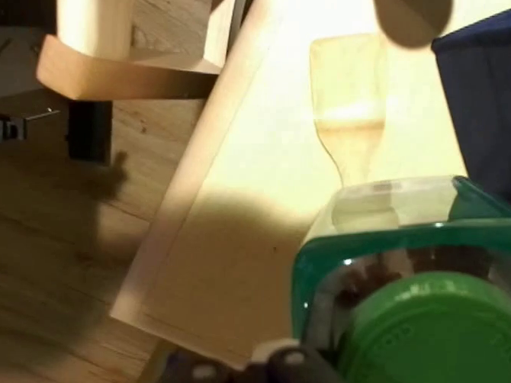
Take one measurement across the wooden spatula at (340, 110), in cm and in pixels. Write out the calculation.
Actual size ≈ 5.9 cm
Edge pixels: (314, 112), (385, 108)
Apparent size = √((385 - 314)² + (112 - 108)²) = 71 px
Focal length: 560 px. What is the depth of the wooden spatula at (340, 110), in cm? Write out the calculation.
Distance from the camera = focal length × actual size / apparent size = 560 × 5.9 / 71 = 46.5 cm
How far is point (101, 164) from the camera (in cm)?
122.3
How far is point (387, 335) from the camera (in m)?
0.140
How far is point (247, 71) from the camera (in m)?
0.452
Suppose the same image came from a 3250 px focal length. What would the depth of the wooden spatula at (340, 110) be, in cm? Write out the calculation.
Distance from the camera = focal length × actual size / apparent size = 3250 × 5.9 / 71 = 270.1 cm
